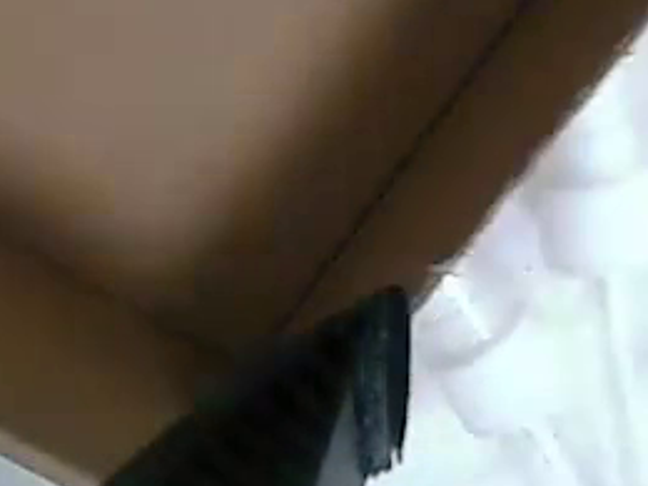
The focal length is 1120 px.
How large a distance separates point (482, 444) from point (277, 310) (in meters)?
0.049

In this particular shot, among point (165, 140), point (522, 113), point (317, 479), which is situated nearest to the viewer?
point (317, 479)

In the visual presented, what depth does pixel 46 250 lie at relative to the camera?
221mm

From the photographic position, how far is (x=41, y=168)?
0.216 metres

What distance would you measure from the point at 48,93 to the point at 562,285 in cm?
10.0

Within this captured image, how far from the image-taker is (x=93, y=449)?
0.569ft

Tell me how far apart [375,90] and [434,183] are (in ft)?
0.089

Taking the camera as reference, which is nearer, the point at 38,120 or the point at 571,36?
the point at 571,36

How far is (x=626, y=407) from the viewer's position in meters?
0.218

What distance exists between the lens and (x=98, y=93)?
210 millimetres

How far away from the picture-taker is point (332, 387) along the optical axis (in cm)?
11.9

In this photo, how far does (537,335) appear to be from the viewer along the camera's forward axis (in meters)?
0.215

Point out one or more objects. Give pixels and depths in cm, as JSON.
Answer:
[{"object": "box wall", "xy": [499, 163], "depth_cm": 16.2}]

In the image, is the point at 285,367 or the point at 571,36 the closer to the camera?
the point at 285,367

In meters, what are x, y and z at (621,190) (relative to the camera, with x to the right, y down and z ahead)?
(0.055, -0.010, 0.202)

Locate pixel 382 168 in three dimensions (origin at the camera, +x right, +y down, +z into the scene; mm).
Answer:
(11, -14, 209)

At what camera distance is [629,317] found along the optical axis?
212mm

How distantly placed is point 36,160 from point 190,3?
0.135 feet
